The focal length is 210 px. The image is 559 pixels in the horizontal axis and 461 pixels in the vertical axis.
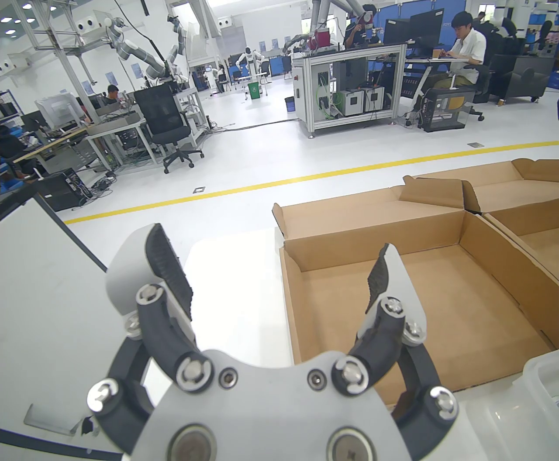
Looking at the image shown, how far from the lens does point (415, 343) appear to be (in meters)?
0.073

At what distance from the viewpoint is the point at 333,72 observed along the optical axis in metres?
2.762

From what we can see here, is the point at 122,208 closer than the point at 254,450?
No

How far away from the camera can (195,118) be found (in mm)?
3510

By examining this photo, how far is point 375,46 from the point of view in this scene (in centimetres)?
229.9

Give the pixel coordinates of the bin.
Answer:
(541, 379)

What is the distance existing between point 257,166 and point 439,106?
2.303 metres

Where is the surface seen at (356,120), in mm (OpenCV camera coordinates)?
(1120, -1502, 2736)

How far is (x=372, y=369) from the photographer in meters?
0.062

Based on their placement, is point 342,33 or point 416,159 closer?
point 416,159

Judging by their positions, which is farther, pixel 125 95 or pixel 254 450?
pixel 125 95

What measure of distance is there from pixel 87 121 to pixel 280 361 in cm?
461.2

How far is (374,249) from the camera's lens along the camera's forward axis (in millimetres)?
360

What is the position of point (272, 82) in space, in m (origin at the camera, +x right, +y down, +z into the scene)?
(-0.011, -4.240, 5.730)

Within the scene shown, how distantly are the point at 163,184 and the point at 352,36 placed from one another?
309.3 cm

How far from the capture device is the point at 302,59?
92.91 inches

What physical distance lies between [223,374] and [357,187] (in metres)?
1.940

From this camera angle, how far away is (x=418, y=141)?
2264 millimetres
